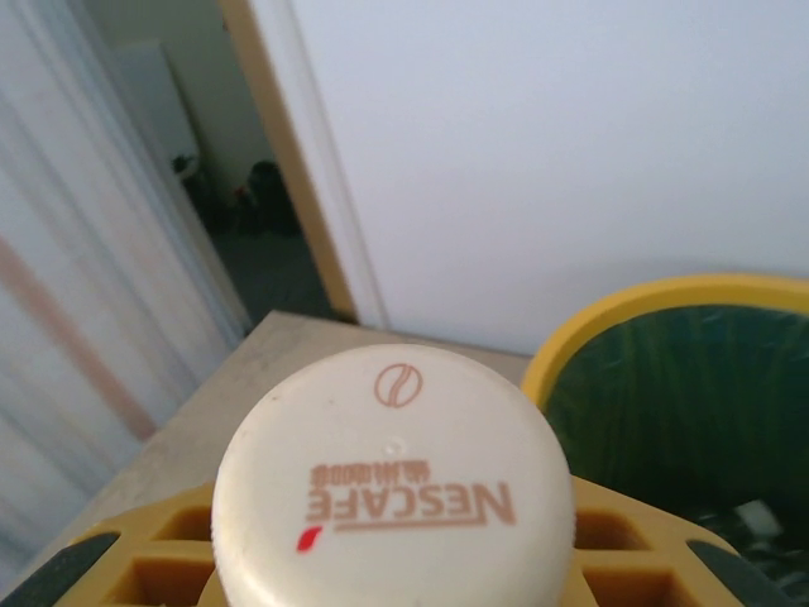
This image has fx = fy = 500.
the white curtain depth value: 780 millimeters.
